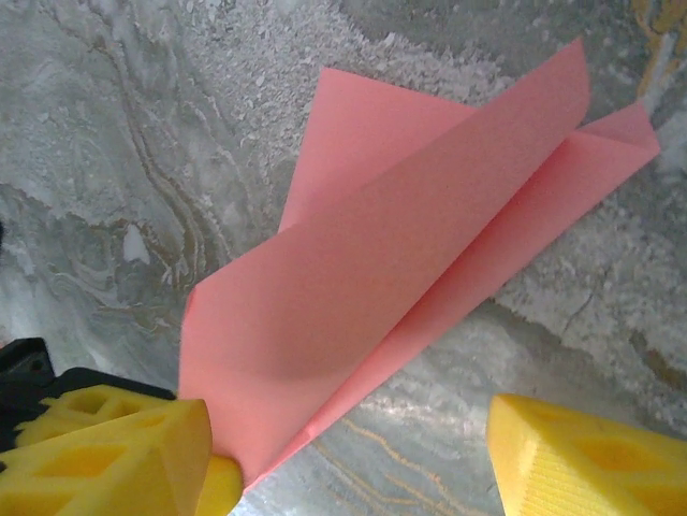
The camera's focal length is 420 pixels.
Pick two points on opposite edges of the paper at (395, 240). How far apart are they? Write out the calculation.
Actual span ≈ 6.8 cm
Endpoints: (306, 135), (460, 317)
Span in the image = √((460 − 306)² + (317 − 135)²) = 238 px
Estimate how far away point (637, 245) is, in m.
0.08
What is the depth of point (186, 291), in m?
0.17
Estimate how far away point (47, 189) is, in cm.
23.6
